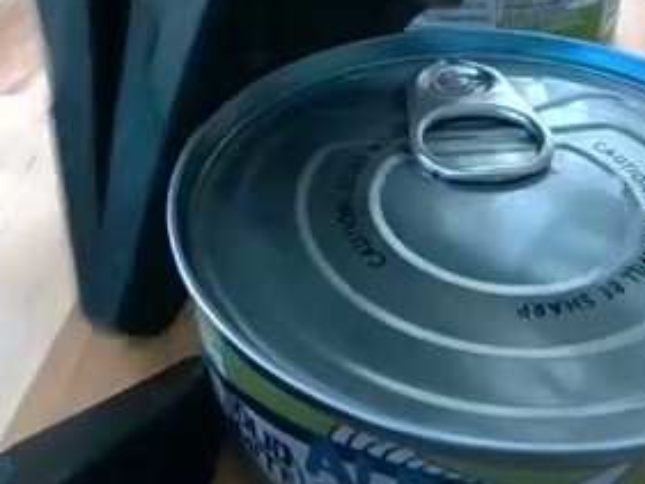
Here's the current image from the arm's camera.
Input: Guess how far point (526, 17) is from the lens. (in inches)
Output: Roughly 6.9in.
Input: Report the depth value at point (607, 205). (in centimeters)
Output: Depth: 9.2cm.
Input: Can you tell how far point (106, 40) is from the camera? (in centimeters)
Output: 11.4cm.
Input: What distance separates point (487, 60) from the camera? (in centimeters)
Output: Depth: 12.1cm.
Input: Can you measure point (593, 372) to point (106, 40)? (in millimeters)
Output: roughly 83mm
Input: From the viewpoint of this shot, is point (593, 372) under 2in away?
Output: No
